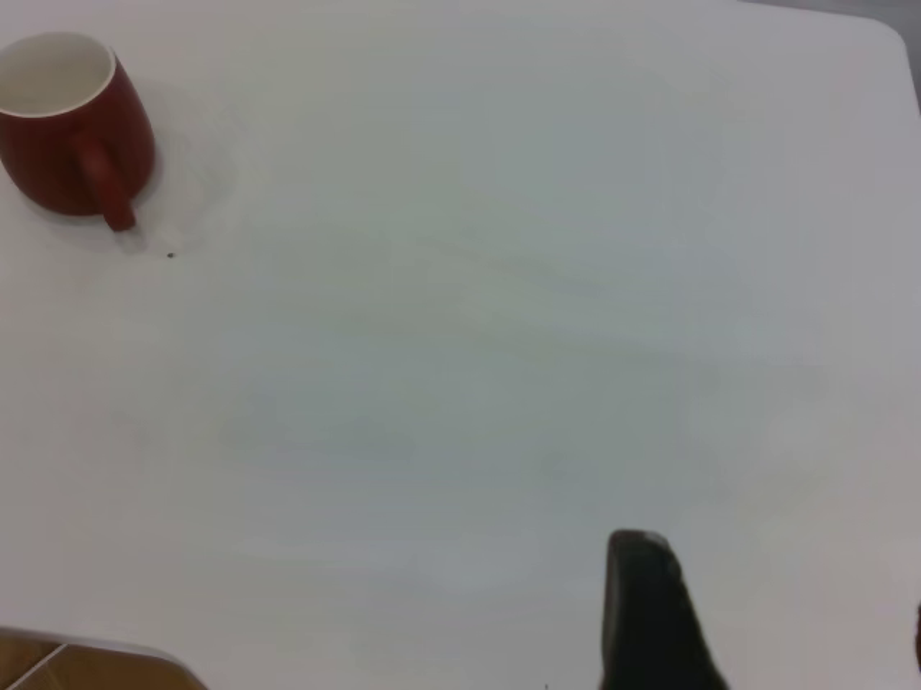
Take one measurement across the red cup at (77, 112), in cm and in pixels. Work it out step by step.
Real size ≈ 10.9 cm
Edges: (77, 35), (77, 214)
Size in the image = 214 − 35 = 179 px
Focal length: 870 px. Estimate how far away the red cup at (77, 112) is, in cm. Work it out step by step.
Depth = focal length × real size / size in the image = 870 × 10.9 / 179 = 53.0 cm
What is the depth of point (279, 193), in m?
0.58
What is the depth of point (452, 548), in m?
0.47
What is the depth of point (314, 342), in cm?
52.7
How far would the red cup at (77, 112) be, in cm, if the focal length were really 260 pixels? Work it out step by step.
Depth = focal length × real size / size in the image = 260 × 10.9 / 179 = 15.8 cm
